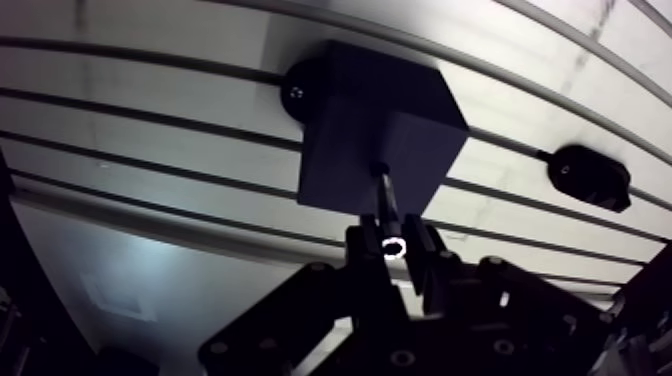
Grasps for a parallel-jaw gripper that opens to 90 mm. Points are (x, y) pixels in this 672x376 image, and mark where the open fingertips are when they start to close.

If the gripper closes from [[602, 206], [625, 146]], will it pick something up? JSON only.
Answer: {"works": true}

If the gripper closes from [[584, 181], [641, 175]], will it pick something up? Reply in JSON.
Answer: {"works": false, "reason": "finger_hits_object"}

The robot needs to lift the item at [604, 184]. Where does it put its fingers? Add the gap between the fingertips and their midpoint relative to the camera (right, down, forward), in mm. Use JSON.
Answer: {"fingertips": [[584, 204], [615, 144]], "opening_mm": 72, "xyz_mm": [245, -14, 273]}

